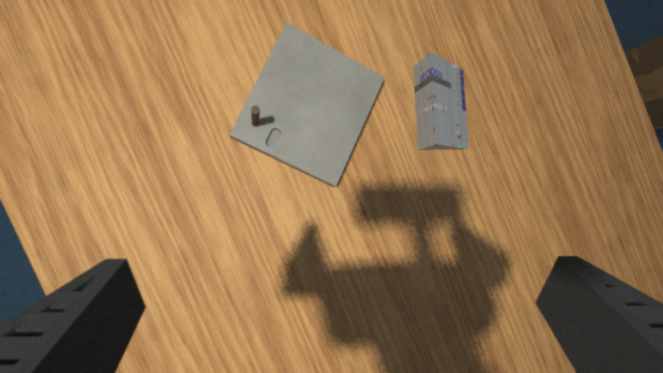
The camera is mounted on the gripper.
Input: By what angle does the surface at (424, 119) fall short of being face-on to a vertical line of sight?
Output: 90°.
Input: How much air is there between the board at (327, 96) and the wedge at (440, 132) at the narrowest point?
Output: 0.04 m.
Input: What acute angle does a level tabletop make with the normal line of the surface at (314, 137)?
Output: 90°.
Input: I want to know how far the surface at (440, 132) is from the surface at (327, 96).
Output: 0.12 m.
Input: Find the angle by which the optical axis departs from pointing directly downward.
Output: 13°.
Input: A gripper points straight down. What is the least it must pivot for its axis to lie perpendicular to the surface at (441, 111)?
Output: 31°.
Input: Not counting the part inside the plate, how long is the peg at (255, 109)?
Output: 0.04 m.
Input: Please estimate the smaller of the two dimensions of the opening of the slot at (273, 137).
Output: 0.01 m.
